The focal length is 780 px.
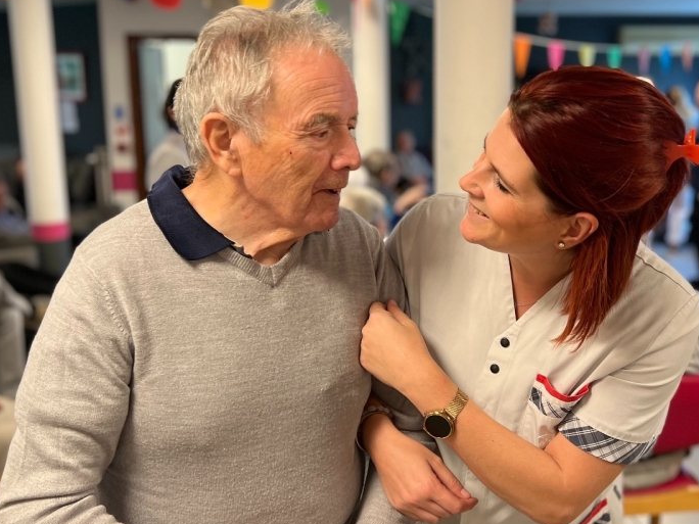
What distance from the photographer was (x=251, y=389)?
42.3 inches

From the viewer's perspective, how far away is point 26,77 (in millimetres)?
6951

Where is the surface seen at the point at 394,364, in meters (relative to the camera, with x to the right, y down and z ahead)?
(0.07, 0.15, 1.13)

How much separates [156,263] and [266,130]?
0.23 meters

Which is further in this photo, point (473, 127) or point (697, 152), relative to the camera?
point (473, 127)

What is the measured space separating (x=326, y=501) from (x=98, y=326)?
17.1 inches

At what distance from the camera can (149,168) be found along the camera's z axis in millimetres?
3933

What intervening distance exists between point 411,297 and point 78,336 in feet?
1.76

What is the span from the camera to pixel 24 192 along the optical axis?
31.1ft

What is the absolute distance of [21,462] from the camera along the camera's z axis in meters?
1.01

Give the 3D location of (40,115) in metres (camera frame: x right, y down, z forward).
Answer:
(-2.67, -1.26, 7.04)

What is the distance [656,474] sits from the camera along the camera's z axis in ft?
7.27

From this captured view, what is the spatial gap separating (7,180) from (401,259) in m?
9.33

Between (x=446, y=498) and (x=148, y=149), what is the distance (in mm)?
9992

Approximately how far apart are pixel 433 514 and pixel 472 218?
46 cm

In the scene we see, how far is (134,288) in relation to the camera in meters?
1.03

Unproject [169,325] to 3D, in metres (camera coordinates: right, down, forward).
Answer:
(-0.24, 0.08, 1.05)

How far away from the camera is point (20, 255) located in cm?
534

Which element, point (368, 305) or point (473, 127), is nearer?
point (368, 305)

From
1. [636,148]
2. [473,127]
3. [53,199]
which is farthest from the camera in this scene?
[53,199]

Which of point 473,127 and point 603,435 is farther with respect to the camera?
point 473,127

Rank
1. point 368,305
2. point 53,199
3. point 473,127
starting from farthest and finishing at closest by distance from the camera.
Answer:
point 53,199
point 473,127
point 368,305

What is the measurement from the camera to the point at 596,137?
1011 millimetres
